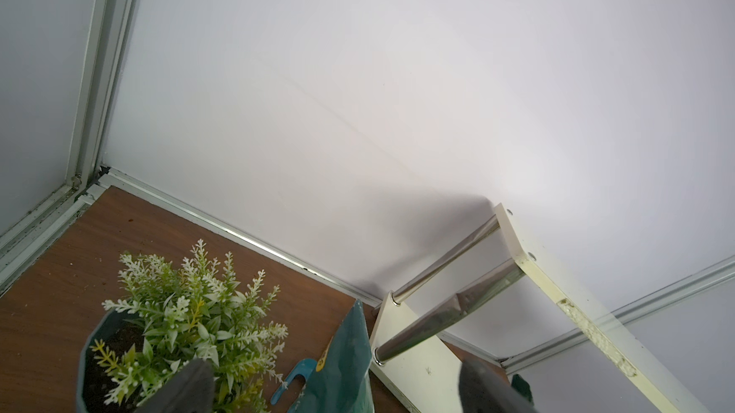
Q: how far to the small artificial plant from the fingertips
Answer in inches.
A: 6.5 inches.
